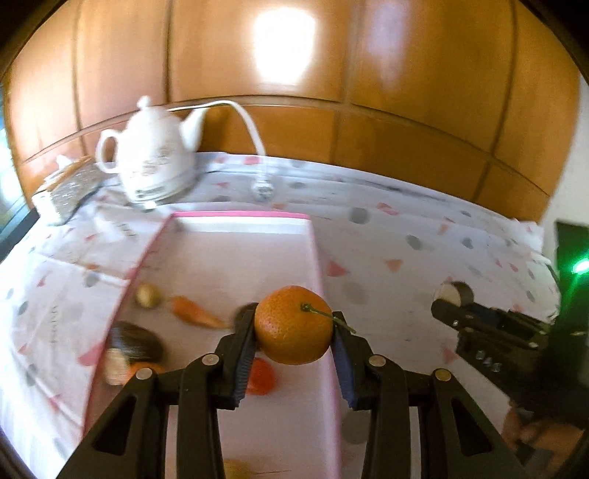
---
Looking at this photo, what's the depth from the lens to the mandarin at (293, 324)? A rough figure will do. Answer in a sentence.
The distance from the camera to the mandarin at (293, 324) is 94 millimetres.

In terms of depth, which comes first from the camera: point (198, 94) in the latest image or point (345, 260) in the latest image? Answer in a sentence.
Comparing point (198, 94) in the latest image with point (345, 260) in the latest image, the nearer to the camera is point (345, 260) in the latest image.

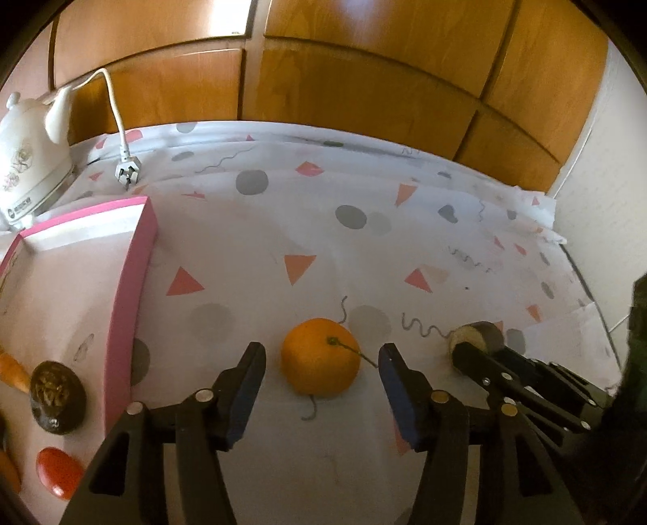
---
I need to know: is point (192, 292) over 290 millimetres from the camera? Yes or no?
No

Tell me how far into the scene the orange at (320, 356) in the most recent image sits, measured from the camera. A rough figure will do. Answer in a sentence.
Along the camera's viewing axis, the orange at (320, 356) in the most recent image is 114 millimetres out.

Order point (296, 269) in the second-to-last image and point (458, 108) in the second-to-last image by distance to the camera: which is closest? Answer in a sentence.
Looking at point (296, 269) in the second-to-last image and point (458, 108) in the second-to-last image, what sits nearer the lens is point (296, 269) in the second-to-last image.

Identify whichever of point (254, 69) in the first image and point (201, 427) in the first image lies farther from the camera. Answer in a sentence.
Between point (254, 69) in the first image and point (201, 427) in the first image, the one lying at greater depth is point (254, 69) in the first image.

